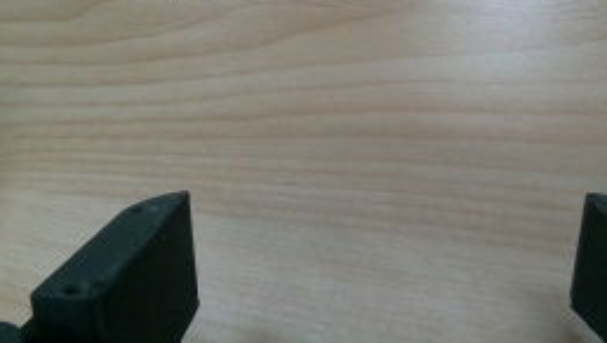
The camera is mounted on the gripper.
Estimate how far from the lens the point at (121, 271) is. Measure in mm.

71 mm

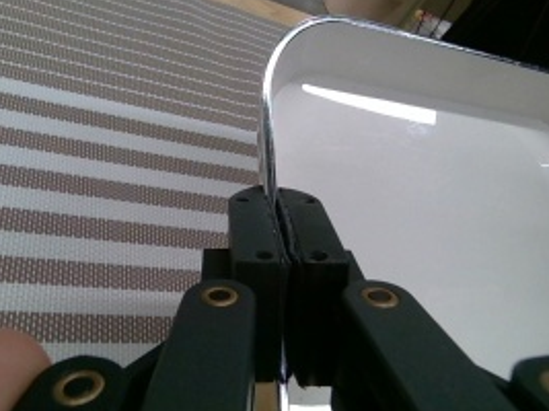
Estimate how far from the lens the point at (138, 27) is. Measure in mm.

290 mm

